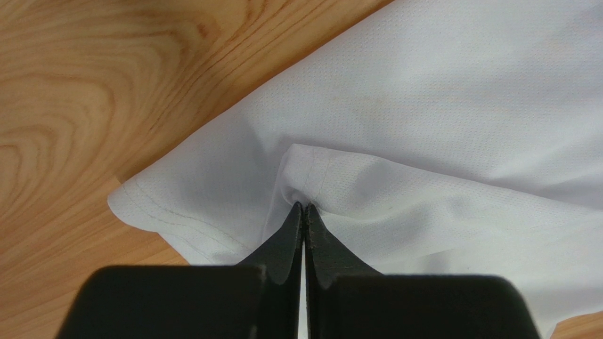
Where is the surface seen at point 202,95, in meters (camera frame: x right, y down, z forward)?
(-0.041, -0.031, 0.121)

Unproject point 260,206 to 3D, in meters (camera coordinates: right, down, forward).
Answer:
(-0.022, 0.016, 0.148)

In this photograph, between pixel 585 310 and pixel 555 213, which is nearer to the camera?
pixel 555 213

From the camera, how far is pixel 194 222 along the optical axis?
0.147 m

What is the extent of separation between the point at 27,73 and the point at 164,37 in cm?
5.2

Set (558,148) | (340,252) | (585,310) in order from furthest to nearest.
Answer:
1. (585,310)
2. (558,148)
3. (340,252)

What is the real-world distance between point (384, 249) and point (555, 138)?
95mm

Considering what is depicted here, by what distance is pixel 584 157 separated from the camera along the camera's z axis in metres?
0.146

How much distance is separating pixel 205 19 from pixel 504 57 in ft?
0.381

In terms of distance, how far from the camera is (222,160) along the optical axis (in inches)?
5.22

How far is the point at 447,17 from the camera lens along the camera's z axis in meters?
0.111

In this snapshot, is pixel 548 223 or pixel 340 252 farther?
pixel 548 223

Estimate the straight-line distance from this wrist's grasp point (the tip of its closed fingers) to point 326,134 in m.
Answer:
0.041

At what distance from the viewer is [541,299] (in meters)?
0.213

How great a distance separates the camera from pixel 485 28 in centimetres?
11.5

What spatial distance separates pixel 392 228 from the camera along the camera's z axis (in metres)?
0.155

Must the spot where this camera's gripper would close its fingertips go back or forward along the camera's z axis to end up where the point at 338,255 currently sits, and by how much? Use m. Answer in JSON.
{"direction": "back", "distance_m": 0.065}

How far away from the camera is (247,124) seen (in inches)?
4.89

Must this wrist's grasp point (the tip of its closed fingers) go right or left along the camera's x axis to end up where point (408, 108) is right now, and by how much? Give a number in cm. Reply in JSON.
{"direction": "right", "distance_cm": 4.4}

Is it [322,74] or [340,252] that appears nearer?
[340,252]

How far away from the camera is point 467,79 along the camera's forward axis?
125 millimetres

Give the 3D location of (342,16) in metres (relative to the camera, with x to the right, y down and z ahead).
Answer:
(0.014, -0.057, 0.111)

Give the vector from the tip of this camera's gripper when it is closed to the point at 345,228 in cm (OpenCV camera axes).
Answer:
(2.1, 0.9, 0.4)

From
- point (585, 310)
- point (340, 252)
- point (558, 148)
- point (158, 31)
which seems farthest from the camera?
point (585, 310)

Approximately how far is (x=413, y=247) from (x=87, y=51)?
0.167 m

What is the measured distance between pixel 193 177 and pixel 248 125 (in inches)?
1.39

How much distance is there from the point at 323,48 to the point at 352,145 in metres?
0.043
